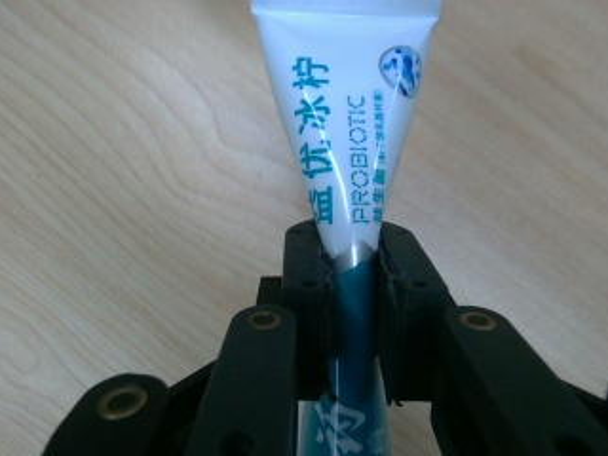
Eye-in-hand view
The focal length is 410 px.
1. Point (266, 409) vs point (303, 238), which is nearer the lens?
Should be point (266, 409).
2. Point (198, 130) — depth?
Its depth is about 0.175 m.
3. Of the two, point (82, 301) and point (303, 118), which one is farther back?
It would be point (82, 301).
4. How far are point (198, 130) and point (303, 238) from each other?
0.102 m or so.
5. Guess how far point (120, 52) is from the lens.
Estimated at 0.183 m.
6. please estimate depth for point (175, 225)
That's 0.170 m.
